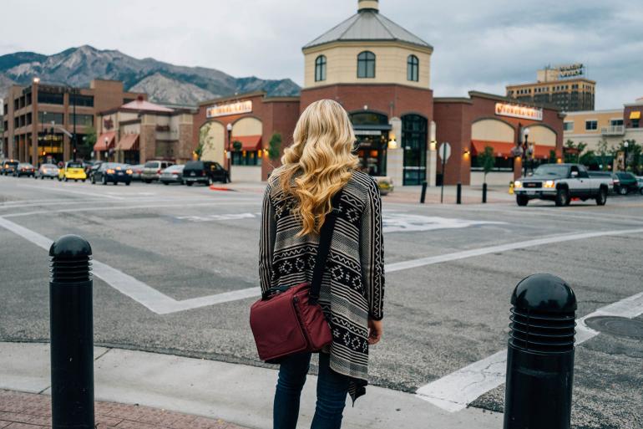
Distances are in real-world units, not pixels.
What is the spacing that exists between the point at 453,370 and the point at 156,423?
235 cm

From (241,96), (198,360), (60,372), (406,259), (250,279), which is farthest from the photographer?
(241,96)

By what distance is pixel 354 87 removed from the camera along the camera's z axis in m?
42.9

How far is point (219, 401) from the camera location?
161 inches

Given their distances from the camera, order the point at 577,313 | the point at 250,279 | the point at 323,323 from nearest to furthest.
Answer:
1. the point at 323,323
2. the point at 577,313
3. the point at 250,279

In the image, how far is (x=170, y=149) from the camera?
6612 cm

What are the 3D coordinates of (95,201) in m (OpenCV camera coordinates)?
(-7.89, -0.44, 20.94)

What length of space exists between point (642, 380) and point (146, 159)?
210ft

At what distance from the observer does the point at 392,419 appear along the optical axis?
3.85m

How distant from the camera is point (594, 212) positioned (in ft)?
67.6

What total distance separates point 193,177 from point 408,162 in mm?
16077

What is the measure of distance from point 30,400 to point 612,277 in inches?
303

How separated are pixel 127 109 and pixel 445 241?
6883cm

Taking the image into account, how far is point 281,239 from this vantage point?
2.93 m

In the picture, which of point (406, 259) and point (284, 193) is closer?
point (284, 193)

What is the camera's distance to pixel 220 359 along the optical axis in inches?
195

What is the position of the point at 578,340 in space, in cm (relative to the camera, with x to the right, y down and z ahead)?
(239, 117, 558)

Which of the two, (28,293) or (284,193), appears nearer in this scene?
(284,193)

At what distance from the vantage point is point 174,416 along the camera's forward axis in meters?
3.79

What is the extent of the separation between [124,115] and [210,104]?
23421 millimetres

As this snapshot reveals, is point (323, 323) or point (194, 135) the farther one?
point (194, 135)

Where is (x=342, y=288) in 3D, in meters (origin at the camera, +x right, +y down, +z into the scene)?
(0.10, 0.35, 2.83)

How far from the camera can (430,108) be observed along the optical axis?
148 ft
